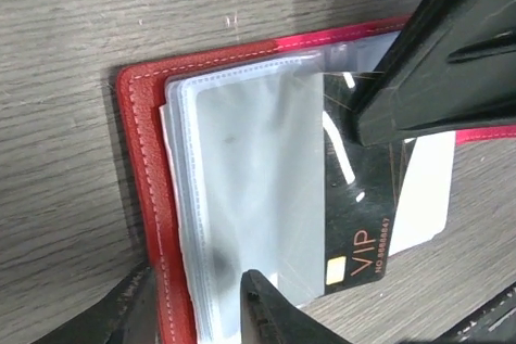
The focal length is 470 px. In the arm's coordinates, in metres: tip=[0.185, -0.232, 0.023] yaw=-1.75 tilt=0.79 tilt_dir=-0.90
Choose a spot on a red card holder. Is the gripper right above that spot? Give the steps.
Red card holder: pixel (139, 175)
Where the gripper would land: (192, 274)
Gap right in the image ≈ -0.014 m
Gap up in the image ≈ 0.033 m
Image right, in the arm's axes = (cos(yaw), sin(yaw)) = (cos(-1.75), sin(-1.75)) = (-0.178, -0.984)
Image up, in the arm's axes = (-sin(yaw), cos(yaw)) = (0.984, -0.178)
Move = gap right · image right + gap up · image up = -0.014 · (-0.178, -0.984) + 0.033 · (0.984, -0.178) = (0.035, 0.008) m
New position = tip + move = (0.185, -0.232) + (0.035, 0.008) = (0.220, -0.224) m
Length of the move = √(0.035² + 0.008²) = 0.036 m
Lined up (within 0.02 m)? 0.036 ≥ 0.02, so no
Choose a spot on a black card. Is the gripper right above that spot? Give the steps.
Black card: pixel (364, 234)
Where the gripper would land: (192, 274)
Gap right in the image ≈ 0.072 m
Gap up in the image ≈ 0.003 m
Image right, in the arm's axes = (cos(yaw), sin(yaw)) = (cos(-1.75), sin(-1.75)) = (-0.178, -0.984)
Image up, in the arm's axes = (-sin(yaw), cos(yaw)) = (0.984, -0.178)
Move = gap right · image right + gap up · image up = 0.072 · (-0.178, -0.984) + 0.003 · (0.984, -0.178) = (-0.010, -0.071) m
New position = tip + move = (0.185, -0.232) + (-0.010, -0.071) = (0.175, -0.303) m
Length of the move = √((-0.010)² + (-0.071)²) = 0.072 m
Lined up (within 0.02 m)? 0.072 ≥ 0.02, so no
